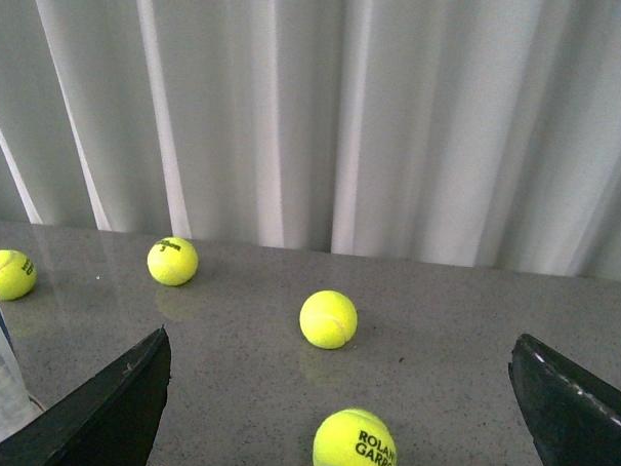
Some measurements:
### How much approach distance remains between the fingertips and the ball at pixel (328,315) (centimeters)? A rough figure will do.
around 28cm

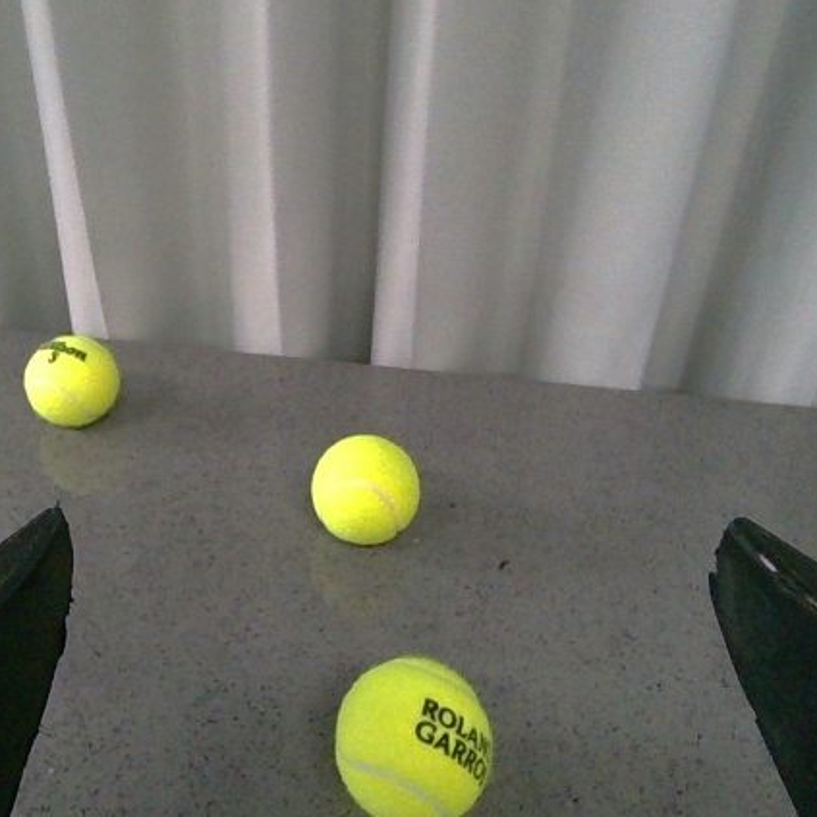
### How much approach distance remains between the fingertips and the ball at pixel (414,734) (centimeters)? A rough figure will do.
around 11cm

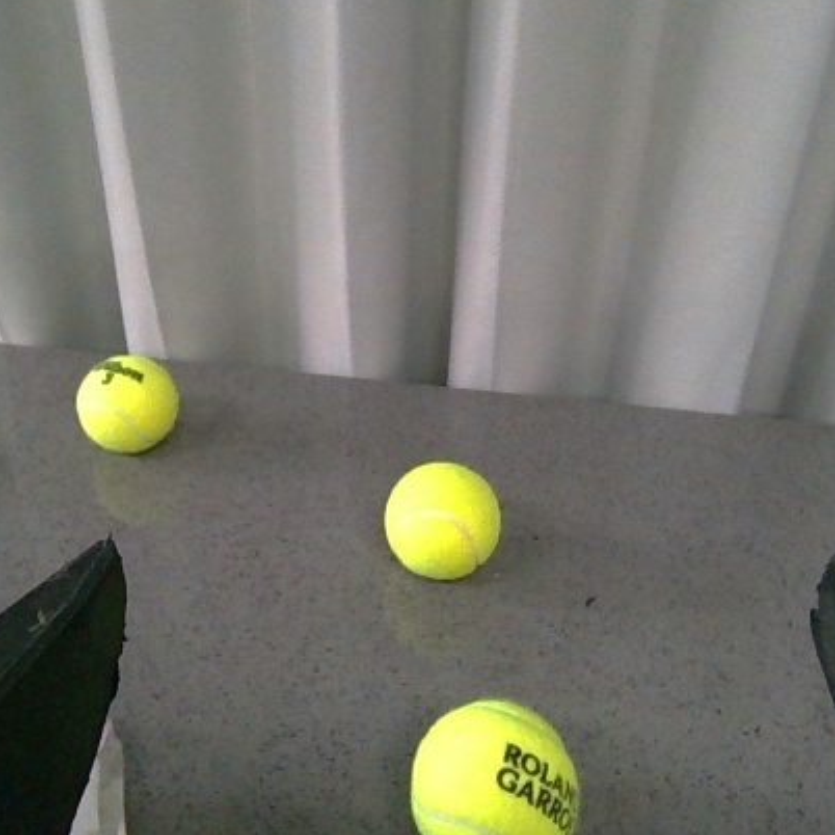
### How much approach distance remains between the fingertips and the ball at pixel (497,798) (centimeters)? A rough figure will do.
around 11cm

